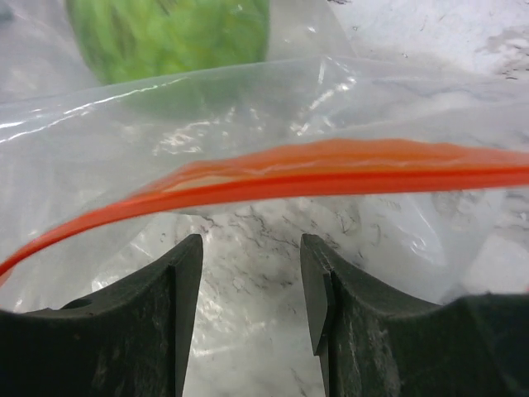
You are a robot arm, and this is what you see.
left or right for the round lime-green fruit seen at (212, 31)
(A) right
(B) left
B
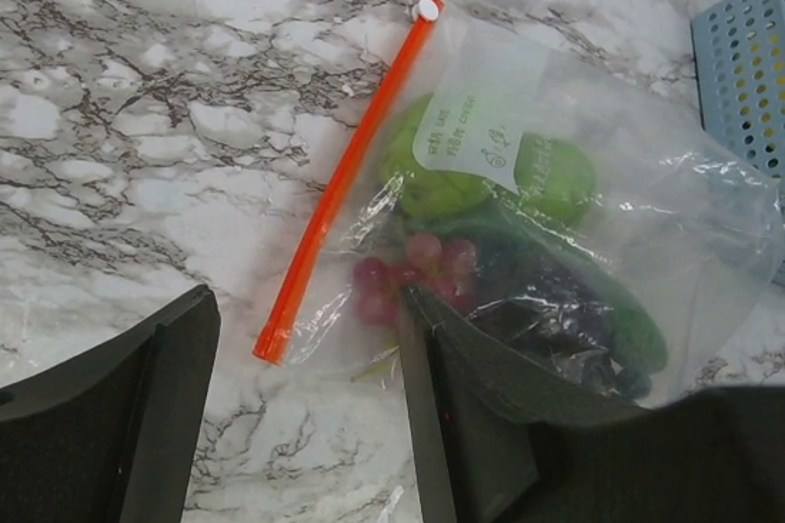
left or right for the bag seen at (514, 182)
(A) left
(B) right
B
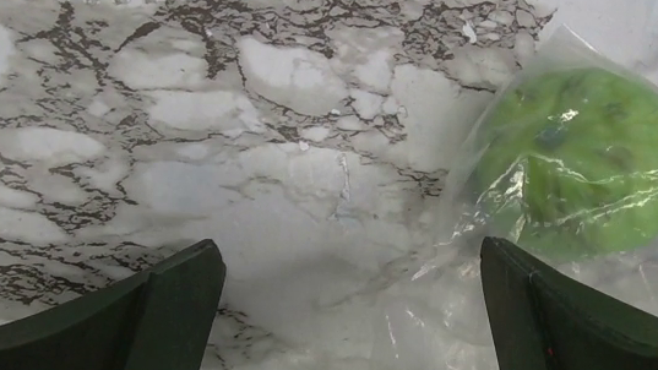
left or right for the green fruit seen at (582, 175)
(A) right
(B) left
A
